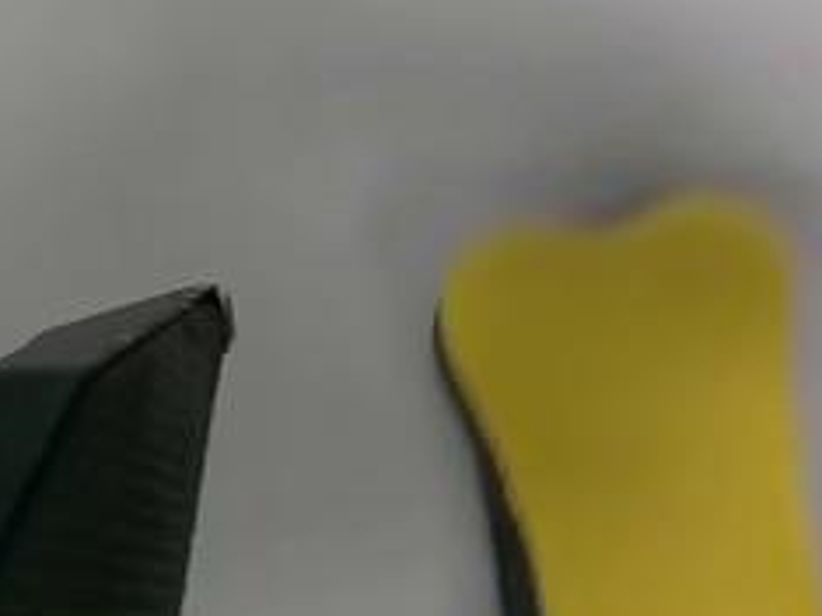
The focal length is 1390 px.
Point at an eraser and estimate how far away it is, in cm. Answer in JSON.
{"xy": [652, 547], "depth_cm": 14.3}
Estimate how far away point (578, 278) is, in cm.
14.5
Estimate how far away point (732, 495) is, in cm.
14.4
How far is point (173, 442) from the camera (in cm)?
9.2
